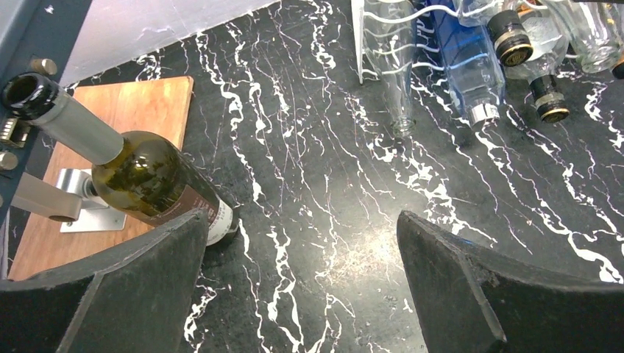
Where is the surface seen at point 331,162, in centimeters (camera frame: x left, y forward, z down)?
(-3.6, 45.5, -2.5)

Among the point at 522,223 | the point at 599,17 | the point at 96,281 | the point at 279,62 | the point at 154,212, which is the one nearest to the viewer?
the point at 96,281

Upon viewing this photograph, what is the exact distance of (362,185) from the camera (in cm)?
43.5

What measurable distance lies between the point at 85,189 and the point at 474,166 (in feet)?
1.697

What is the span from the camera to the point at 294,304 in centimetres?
38.7

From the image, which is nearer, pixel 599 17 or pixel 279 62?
pixel 599 17

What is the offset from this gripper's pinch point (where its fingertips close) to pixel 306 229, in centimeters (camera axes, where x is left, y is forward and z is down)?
(-0.3, 27.2, 4.9)

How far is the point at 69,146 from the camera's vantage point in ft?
0.686

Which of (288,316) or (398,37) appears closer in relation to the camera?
(288,316)

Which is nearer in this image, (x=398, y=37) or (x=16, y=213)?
(x=398, y=37)

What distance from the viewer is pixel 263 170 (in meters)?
0.464

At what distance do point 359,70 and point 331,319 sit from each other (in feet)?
1.138

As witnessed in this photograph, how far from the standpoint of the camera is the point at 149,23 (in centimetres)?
55.6

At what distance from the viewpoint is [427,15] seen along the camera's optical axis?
527mm

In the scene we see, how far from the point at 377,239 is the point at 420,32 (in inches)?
13.83

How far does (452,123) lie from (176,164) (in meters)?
0.374

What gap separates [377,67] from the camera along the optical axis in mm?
447

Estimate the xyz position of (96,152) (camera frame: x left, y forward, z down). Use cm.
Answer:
(14.7, 22.2, -1.9)

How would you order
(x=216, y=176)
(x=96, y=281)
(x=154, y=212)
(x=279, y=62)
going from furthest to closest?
1. (x=279, y=62)
2. (x=216, y=176)
3. (x=154, y=212)
4. (x=96, y=281)

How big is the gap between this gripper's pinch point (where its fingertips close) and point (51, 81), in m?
0.166

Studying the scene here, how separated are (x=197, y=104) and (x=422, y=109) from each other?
0.359 m

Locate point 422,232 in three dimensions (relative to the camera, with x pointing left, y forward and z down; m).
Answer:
(-0.044, 0.119, 0.020)

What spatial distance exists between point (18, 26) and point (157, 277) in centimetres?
19.8

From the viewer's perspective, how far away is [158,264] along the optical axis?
99mm

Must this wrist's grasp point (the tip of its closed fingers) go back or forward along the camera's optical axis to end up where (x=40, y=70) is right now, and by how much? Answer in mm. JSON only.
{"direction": "forward", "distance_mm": 50}

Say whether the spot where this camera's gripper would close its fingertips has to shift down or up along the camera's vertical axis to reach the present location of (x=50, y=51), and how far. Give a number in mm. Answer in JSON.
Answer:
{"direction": "up", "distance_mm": 104}

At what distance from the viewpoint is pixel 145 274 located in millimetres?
91
